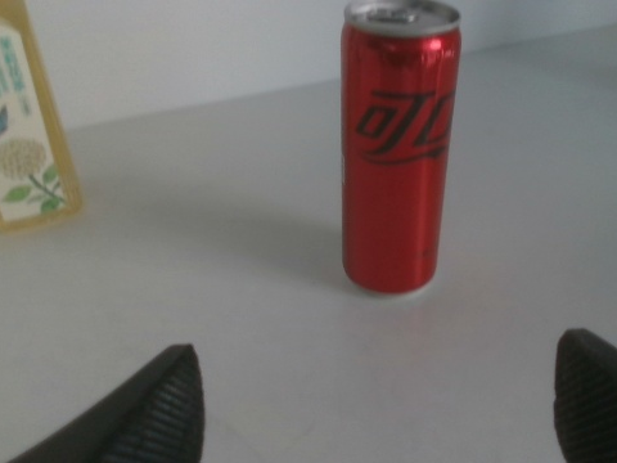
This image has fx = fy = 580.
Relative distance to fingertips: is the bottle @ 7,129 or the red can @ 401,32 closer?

The red can.

